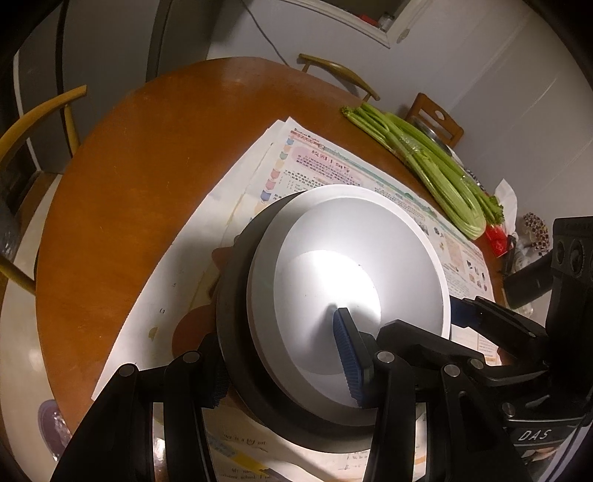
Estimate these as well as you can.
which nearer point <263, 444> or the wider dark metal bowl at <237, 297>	The wider dark metal bowl at <237, 297>.
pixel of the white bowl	<352, 260>
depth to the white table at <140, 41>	Not in the image.
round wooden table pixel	<130, 167>
